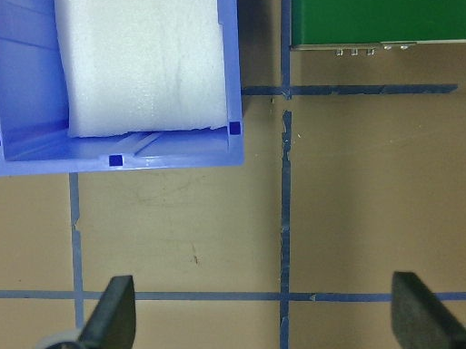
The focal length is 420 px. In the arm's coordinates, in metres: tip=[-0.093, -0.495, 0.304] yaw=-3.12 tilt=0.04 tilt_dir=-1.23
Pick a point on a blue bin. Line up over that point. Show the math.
Blue bin: at (23, 79)
Spot straight below the gripper: (244, 165)
Error right in the picture ≈ -0.190 m
Error up in the picture ≈ 0.094 m
Picture right, in the arm's axes = (cos(yaw), sin(yaw)) = (cos(-3.12), sin(-3.12)) = (-1.000, -0.022)
Picture up, in the arm's axes = (-sin(yaw), cos(yaw)) = (0.022, -1.000)
Move = error right · picture right + error up · picture up = -0.190 · (-1.000, -0.022) + 0.094 · (0.022, -1.000) = (0.192, -0.090) m
Goal = tip + move = (-0.093, -0.495) + (0.192, -0.090) = (0.099, -0.585) m
Length of the move = √(0.192² + (-0.090)²) = 0.212 m
Lined up before the move (within 0.02 m)? 0.212 ≥ 0.02, so no
